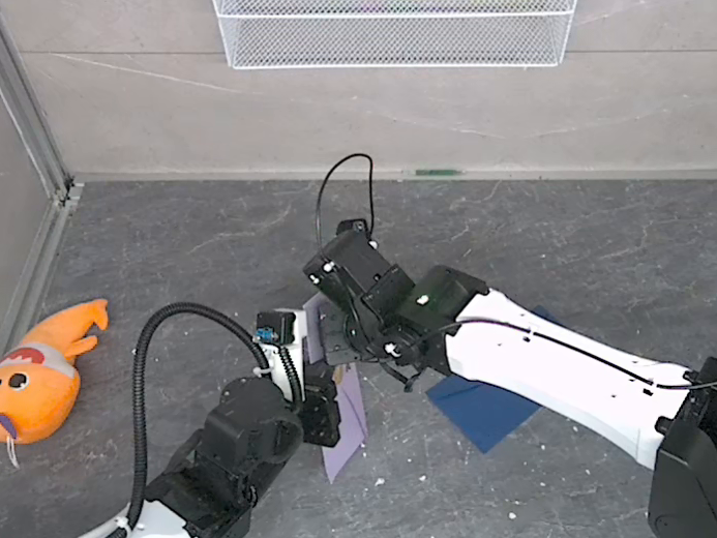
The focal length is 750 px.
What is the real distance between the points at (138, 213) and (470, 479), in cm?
65.8
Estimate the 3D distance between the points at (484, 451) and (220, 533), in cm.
40.3
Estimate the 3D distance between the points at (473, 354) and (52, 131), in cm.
89.9
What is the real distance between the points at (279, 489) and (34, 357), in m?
0.342
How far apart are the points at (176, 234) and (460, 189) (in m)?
0.455
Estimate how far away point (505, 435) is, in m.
0.950
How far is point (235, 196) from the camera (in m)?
1.217
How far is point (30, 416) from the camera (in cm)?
87.8
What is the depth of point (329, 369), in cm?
83.7
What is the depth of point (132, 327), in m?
1.054
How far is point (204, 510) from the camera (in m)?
0.627
